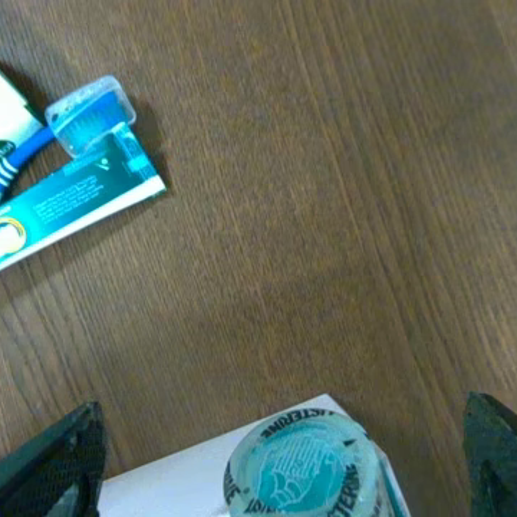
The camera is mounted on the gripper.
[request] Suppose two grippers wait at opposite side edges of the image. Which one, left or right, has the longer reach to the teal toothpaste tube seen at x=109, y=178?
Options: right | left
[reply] right
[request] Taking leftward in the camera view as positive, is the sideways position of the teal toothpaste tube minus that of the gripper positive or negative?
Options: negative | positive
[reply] positive
